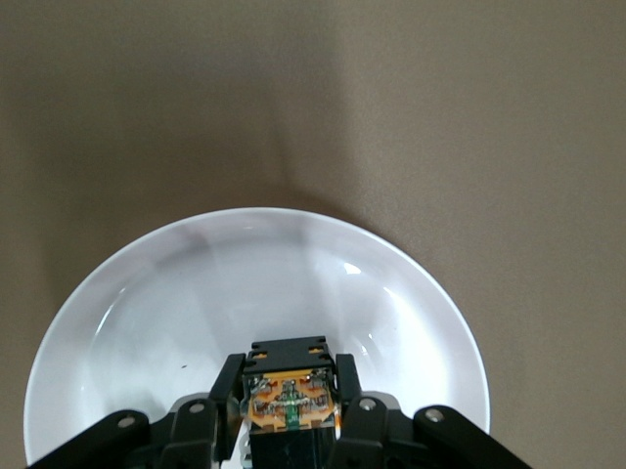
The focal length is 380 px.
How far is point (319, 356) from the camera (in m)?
0.144
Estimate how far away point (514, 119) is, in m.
0.155
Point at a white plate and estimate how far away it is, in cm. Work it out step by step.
Location: (216, 282)
Opposite edges: (42, 342), (460, 313)
Apparent size = sqrt((460 - 42)**2 + (342 - 313)**2) = 419 px
True size ~ 16.1 cm
Distance = focal length * true size / apparent size = 380 * 16.1 / 419 = 14.6 cm
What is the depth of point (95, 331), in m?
0.148
